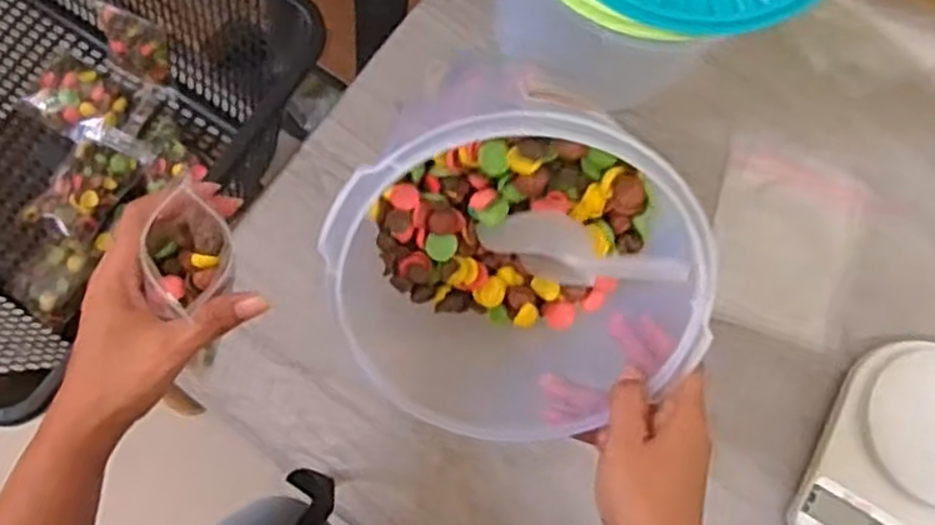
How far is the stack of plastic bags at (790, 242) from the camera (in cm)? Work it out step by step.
Edge pixels: (808, 153), (754, 330)
Actual span ≈ 15.5 cm
Span in pixels = √((808 − 754)² + (330 − 153)²) = 185 px
Focal length ≈ 830 px
Depth = focal length × actual span / span in pixels = 830 × 15.5 / 185 = 69.5 cm
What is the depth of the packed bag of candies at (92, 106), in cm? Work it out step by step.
Edge pixels: (22, 99), (151, 156)
Actual span ≈ 16.8 cm
Span in pixels = √((151 − 22)² + (156 − 99)²) = 141 px
Depth = focal length × actual span / span in pixels = 830 × 16.8 / 141 = 98.9 cm
